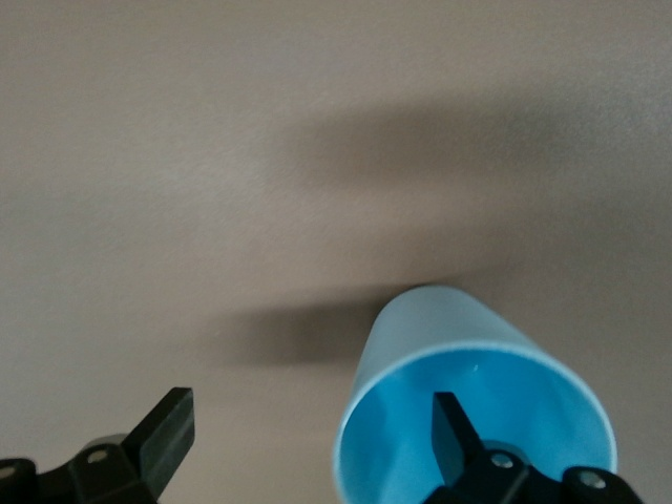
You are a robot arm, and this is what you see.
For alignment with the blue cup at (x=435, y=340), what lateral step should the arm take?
Right by 3.9 centimetres
